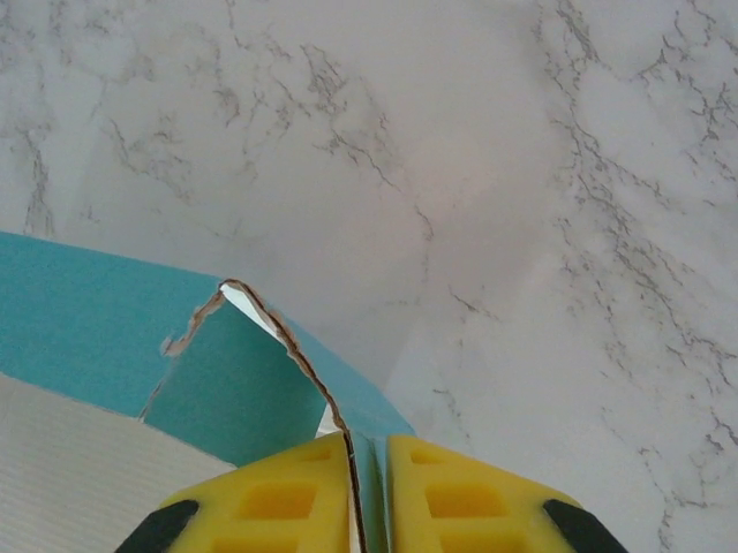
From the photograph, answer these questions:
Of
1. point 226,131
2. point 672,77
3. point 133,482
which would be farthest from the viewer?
point 226,131

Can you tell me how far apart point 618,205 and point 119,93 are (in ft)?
0.921

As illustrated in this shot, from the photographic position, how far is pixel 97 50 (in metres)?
0.283

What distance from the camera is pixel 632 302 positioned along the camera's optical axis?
0.606 ft

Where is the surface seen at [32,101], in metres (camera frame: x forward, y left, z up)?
(0.286, 0.214, 0.114)

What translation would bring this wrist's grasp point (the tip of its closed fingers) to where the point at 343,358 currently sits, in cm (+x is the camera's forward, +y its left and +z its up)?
(11.3, 1.2, 0.0)

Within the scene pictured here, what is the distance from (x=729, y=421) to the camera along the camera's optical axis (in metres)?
0.169

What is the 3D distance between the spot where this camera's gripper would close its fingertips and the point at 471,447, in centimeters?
10.8

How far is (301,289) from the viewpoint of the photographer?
0.219m

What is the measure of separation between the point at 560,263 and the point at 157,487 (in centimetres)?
21.7

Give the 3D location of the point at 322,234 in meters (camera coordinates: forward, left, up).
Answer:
(0.222, 0.023, 0.022)

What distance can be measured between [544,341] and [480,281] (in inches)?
1.45

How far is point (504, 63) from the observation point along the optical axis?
0.219 metres

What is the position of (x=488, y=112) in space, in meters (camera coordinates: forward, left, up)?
(0.215, -0.057, 0.080)

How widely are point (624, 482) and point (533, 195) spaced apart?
12.2cm

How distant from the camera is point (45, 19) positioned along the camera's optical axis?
29.9 centimetres

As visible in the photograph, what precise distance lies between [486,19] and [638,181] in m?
0.110

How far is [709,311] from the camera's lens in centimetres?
17.8

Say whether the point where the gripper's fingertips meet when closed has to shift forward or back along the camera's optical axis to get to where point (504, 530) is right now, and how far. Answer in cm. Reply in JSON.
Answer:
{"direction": "back", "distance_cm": 3.6}

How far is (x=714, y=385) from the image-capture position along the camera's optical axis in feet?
0.566

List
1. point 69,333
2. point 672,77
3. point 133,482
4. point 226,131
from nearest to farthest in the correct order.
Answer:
point 69,333, point 672,77, point 133,482, point 226,131

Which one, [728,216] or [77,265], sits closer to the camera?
[77,265]

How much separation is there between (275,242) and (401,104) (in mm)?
94

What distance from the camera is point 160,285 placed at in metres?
0.086

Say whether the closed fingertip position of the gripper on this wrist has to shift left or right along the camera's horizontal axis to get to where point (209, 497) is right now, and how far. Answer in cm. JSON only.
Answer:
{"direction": "left", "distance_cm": 2.4}

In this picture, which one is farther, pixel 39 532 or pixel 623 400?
pixel 39 532

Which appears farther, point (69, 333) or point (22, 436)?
point (22, 436)
